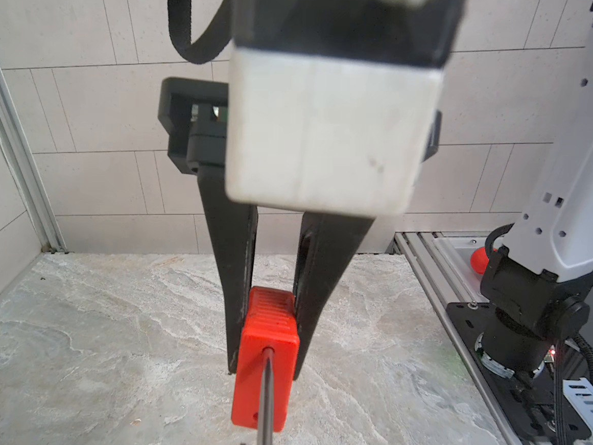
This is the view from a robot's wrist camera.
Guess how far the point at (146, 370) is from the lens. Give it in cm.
41.2 cm
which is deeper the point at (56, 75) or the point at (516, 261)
the point at (56, 75)
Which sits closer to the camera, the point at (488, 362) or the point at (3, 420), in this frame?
the point at (3, 420)
